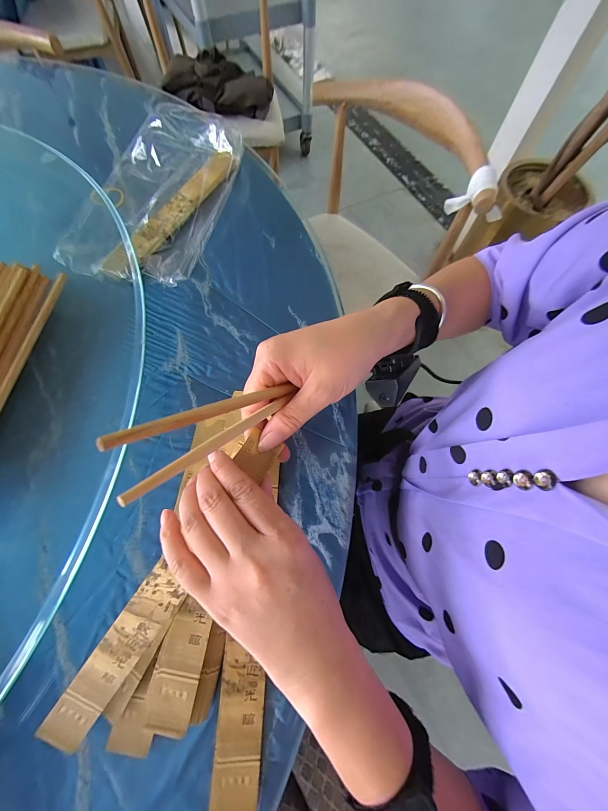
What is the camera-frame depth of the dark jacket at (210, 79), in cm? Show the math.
Edge pixels: (171, 59), (268, 112)
Actual span across the line of sight ~ 37.1 cm
Span in pixels = sqrt((268 - 171)**2 + (112 - 59)**2) = 111 px
Focal length ~ 300 px
Depth = focal length * actual span / span in pixels = 300 * 37.1 / 111 = 100.3 cm
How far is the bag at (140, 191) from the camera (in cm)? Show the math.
Edge pixels: (212, 115), (107, 277)
Actual span across the line of sight ~ 26.1 cm
Span in pixels = sqrt((212 - 107)**2 + (277 - 115)**2) = 193 px
Depth = focal length * actual span / span in pixels = 300 * 26.1 / 193 = 40.6 cm
